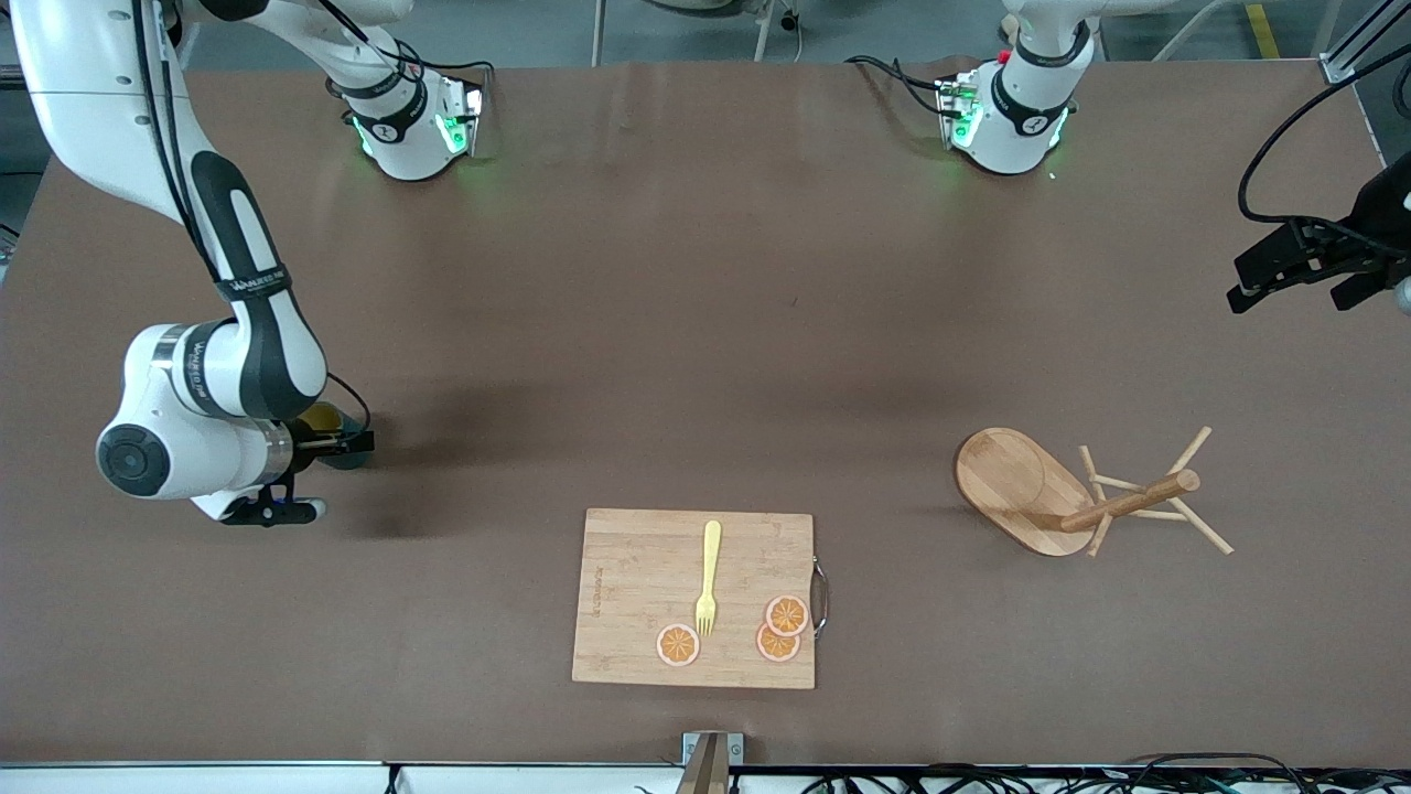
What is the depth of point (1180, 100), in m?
1.334
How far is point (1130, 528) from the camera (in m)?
1.057
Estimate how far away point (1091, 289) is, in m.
1.197
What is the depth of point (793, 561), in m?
1.029
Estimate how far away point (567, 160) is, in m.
1.305
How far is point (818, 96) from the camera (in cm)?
134.2
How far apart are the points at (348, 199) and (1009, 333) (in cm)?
114.7
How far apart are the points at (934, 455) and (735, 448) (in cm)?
30.0
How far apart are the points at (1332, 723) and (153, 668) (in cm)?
158.9
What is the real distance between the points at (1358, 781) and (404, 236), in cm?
159.4
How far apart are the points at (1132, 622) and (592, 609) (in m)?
0.751
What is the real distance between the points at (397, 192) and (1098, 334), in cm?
120.8
